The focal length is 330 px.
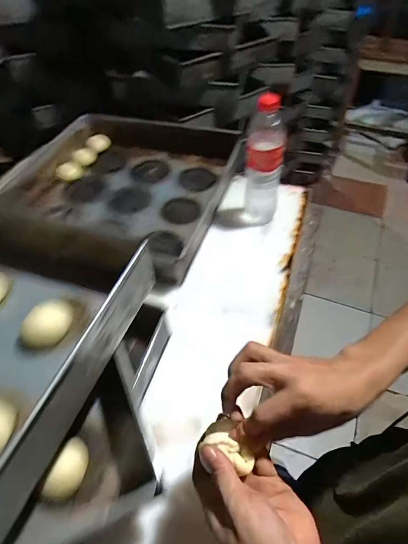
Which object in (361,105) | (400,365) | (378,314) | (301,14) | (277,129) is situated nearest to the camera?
(400,365)

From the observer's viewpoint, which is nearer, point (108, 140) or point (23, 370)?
point (23, 370)

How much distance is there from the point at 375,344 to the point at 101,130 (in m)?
0.820

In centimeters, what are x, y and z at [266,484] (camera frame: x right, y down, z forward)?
(5.3, 18.1, 26.5)

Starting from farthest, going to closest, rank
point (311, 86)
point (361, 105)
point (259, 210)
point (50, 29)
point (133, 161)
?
point (361, 105) → point (311, 86) → point (50, 29) → point (133, 161) → point (259, 210)

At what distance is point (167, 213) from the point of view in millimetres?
735

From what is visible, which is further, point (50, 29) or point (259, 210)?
point (50, 29)

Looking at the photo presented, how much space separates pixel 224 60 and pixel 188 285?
2.491 ft

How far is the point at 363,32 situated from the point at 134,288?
236.2 centimetres

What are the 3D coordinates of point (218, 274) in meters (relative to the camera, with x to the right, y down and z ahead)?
(0.030, 0.007, 0.643)

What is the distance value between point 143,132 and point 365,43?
1.868 meters

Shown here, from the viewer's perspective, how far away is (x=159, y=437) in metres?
0.421

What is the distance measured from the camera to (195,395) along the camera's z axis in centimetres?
48.2

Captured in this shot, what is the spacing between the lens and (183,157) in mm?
853

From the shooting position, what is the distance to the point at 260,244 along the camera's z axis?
0.691 metres

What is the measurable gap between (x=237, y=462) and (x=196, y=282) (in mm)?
372

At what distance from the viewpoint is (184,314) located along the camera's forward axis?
578 millimetres

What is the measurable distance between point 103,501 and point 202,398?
192mm

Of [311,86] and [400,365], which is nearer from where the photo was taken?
[400,365]

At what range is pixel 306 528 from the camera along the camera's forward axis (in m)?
0.234

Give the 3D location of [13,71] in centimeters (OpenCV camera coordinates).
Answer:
(-62.3, -65.0, 120.9)

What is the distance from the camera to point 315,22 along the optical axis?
60.43 inches

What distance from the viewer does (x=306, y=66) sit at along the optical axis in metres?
1.584
